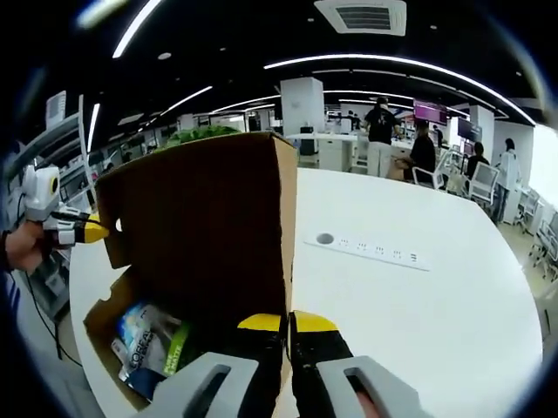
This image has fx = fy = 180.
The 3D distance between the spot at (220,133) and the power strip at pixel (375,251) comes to 22 inches.
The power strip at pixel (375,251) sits 14 inches from the camera.
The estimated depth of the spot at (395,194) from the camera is 25 inches.
